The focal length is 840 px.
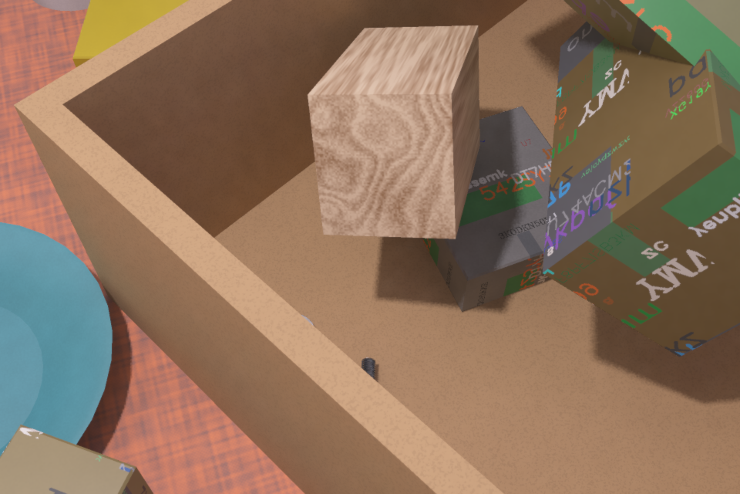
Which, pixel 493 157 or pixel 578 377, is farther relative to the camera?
pixel 493 157

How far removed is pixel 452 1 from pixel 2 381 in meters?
0.274

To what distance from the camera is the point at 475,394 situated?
1.125 ft

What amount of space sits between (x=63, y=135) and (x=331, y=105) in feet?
0.287

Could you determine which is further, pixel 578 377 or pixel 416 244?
pixel 416 244

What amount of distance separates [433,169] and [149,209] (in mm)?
97

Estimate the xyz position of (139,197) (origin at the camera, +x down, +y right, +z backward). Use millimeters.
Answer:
(-15, -70, -253)

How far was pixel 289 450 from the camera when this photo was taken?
29.4cm

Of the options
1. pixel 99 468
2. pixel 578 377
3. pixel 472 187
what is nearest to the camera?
pixel 99 468

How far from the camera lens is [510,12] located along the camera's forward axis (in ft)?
1.567

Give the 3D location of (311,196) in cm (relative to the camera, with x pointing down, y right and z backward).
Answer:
(-2.4, -2.8, -40.2)

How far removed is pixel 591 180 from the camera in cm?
28.3

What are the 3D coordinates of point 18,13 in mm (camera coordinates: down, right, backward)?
(-135, -203, -483)

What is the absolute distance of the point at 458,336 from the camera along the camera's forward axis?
35.8cm

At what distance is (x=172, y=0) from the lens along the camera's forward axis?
16.85 inches

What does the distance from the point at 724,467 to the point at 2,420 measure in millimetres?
286

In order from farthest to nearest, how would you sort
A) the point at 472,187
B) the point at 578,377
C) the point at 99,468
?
1. the point at 472,187
2. the point at 578,377
3. the point at 99,468

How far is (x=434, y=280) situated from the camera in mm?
375

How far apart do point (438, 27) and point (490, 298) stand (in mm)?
118

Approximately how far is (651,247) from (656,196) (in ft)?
0.071

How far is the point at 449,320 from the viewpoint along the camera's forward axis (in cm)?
36.3

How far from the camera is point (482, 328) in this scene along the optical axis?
361 millimetres
